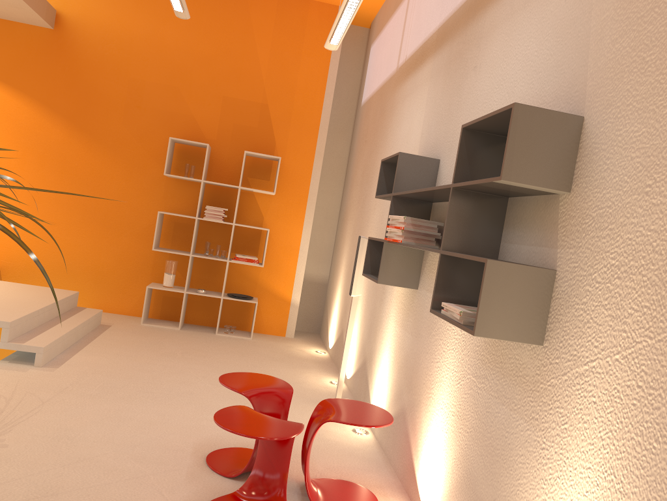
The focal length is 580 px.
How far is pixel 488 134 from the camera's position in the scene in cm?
240

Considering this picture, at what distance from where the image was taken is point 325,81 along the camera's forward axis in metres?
6.62

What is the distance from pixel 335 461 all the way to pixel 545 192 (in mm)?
2082

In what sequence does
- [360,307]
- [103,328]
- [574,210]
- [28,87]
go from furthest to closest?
[28,87] > [103,328] > [360,307] > [574,210]

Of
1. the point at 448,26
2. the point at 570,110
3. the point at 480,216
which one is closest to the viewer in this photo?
the point at 570,110

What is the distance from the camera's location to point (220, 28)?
21.1 ft

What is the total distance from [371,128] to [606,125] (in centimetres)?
414

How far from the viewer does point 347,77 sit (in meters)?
7.16

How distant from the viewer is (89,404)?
142 inches

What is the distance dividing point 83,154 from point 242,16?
7.65ft

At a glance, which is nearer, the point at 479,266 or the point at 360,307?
the point at 479,266

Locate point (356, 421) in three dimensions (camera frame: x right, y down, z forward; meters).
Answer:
(0.11, 0.81, 2.75)

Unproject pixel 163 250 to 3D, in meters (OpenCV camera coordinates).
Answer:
(-1.79, 0.00, 6.10)

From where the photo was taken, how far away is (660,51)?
5.29 feet

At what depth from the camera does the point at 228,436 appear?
348 cm

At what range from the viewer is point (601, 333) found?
5.50 feet

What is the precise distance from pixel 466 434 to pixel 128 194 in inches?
198

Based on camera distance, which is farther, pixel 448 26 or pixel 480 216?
pixel 448 26

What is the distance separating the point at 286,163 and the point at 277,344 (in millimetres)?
2049

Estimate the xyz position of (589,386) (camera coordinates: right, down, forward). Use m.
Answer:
(0.75, 0.40, 1.69)

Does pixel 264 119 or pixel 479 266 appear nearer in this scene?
pixel 479 266

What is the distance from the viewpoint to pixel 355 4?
379 centimetres

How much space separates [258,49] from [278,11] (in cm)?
49
